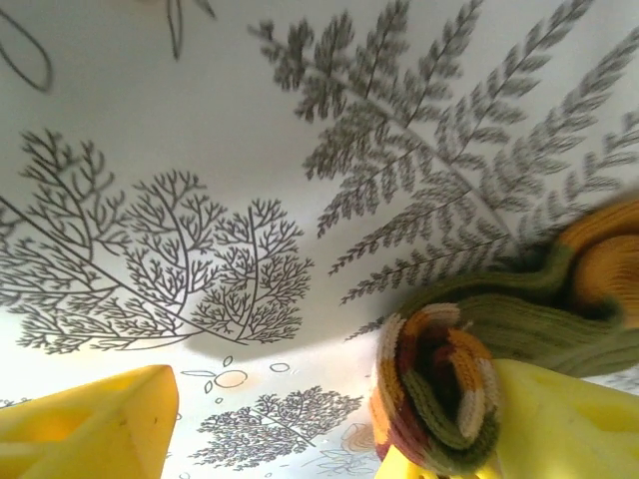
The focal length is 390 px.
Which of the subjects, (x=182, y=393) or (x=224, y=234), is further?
(x=182, y=393)

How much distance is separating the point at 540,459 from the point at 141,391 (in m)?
0.077

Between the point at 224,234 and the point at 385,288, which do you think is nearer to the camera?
the point at 224,234

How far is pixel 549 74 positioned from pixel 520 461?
0.075 meters

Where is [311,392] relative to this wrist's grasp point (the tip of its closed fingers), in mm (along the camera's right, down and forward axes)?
(-6, 16, 34)

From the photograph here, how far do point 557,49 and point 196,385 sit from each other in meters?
0.112

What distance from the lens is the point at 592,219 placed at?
104 mm

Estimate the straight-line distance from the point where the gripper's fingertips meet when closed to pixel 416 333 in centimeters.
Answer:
2.5

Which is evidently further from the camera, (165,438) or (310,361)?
(310,361)

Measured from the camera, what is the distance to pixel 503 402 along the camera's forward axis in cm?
8.4

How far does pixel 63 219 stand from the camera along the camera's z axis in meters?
0.062

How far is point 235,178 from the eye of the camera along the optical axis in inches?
2.60

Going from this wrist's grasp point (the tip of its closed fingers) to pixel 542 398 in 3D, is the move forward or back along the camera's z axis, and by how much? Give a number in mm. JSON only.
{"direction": "back", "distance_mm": 22}

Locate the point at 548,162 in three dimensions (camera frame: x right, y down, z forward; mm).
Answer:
(50, -17, 85)

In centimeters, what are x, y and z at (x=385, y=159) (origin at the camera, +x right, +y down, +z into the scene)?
(1.2, -1.5, 7.2)

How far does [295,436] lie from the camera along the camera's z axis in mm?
149

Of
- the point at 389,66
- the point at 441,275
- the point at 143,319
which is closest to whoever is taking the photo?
the point at 389,66

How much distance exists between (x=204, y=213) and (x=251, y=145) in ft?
0.051

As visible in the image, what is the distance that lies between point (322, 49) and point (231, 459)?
0.489 ft

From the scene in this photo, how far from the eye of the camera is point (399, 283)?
0.100 m

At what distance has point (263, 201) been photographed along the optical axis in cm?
7.1

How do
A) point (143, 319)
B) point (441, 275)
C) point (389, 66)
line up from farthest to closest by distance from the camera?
1. point (441, 275)
2. point (143, 319)
3. point (389, 66)

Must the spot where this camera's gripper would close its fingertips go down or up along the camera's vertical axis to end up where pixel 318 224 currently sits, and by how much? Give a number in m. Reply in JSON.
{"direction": "up", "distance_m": 0.038}

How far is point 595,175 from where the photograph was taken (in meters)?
0.093

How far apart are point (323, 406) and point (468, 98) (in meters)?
0.112

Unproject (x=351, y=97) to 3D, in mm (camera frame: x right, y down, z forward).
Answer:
(5, -23, 62)

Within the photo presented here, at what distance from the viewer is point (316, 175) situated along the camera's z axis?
2.77 inches
